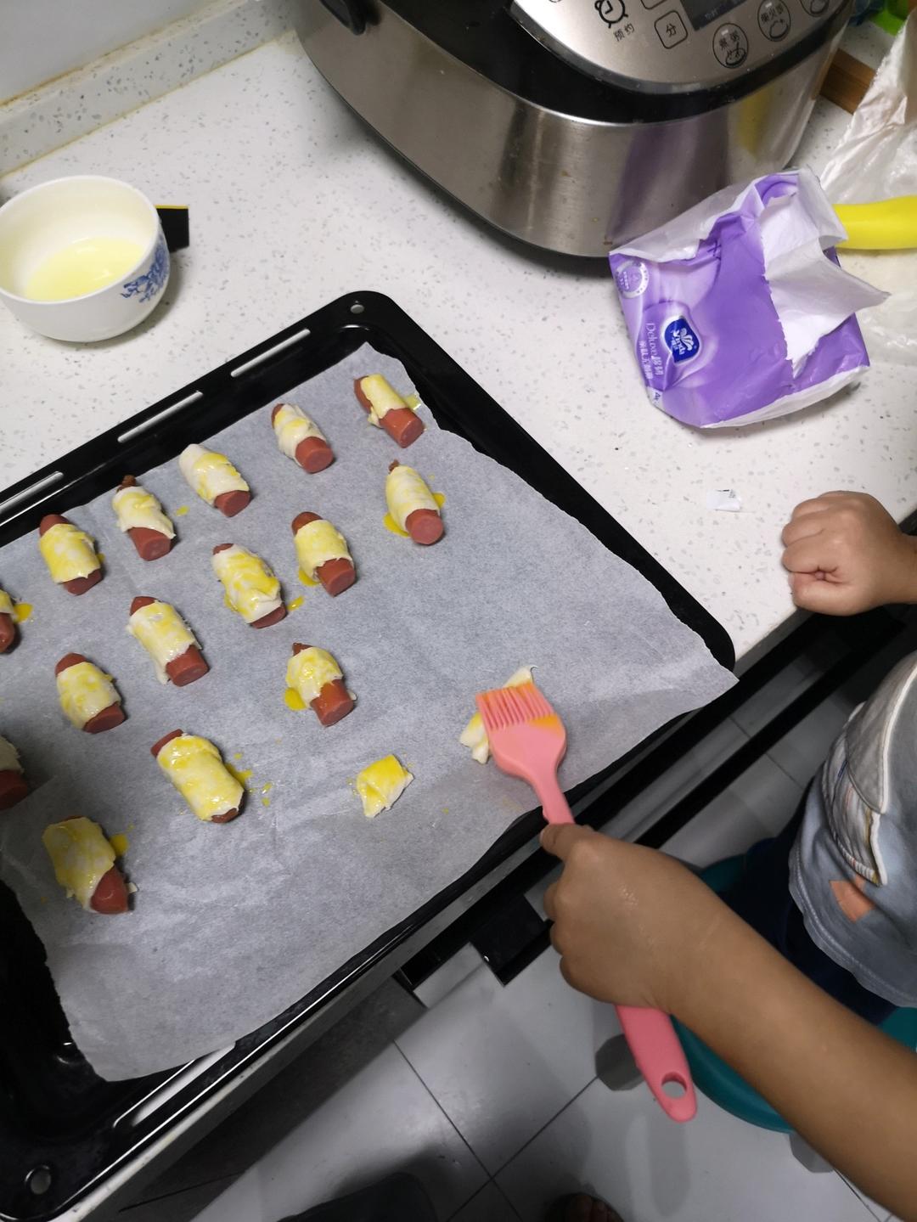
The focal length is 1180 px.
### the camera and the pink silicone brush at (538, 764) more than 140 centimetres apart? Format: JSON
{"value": false}

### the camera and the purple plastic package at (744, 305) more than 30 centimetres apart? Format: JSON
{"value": true}

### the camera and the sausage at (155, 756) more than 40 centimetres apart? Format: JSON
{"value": true}

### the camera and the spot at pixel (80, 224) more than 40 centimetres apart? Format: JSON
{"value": true}

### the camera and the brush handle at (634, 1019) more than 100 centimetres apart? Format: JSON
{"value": false}

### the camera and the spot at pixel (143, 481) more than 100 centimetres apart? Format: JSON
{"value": false}

